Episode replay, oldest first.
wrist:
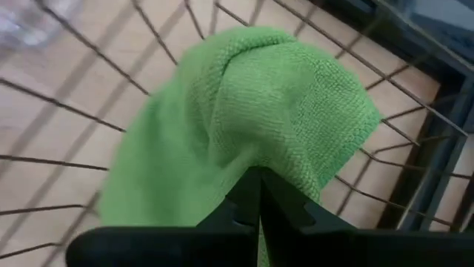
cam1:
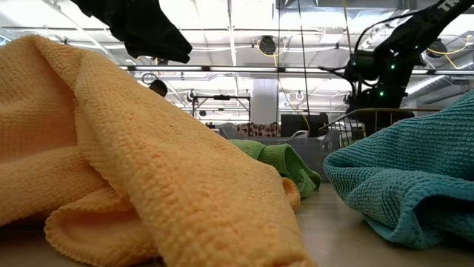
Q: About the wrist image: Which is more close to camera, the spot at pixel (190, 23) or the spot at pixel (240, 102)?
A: the spot at pixel (240, 102)
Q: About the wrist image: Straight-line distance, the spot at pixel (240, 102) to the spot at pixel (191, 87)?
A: 31 mm
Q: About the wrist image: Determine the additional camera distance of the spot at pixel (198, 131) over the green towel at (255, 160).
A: 22 mm
